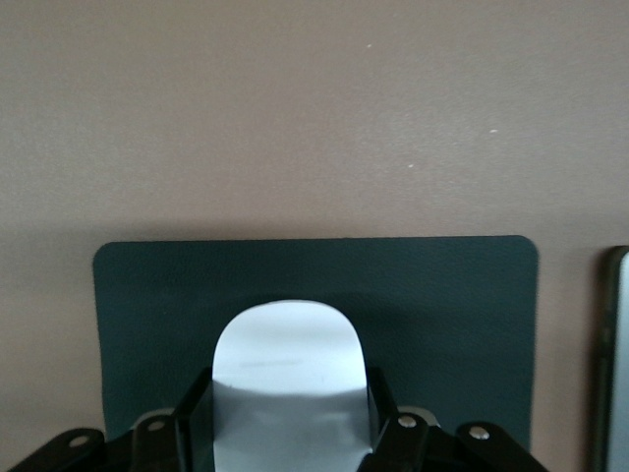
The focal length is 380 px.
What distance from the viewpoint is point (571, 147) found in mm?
166

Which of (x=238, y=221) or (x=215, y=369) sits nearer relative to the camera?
(x=215, y=369)

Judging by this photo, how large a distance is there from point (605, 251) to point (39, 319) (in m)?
0.263

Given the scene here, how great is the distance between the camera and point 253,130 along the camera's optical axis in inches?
6.53

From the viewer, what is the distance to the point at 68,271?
0.174 metres

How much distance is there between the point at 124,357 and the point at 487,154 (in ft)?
0.625

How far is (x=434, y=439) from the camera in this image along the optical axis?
0.363ft

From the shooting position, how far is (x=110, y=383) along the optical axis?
7.09 inches

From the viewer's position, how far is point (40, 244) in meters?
0.172

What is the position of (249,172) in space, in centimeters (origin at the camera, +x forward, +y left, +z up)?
(16.8, 3.0, 3.0)

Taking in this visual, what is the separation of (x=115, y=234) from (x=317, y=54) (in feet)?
0.394

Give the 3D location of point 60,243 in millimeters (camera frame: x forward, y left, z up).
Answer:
(172, 117, -1)

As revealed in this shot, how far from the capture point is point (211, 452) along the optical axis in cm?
15.3

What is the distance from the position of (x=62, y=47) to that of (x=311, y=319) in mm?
157

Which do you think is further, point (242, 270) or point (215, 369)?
point (242, 270)

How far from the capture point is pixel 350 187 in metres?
0.168

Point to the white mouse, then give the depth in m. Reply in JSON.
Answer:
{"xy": [288, 354], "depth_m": 0.147}

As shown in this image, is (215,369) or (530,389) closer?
(215,369)
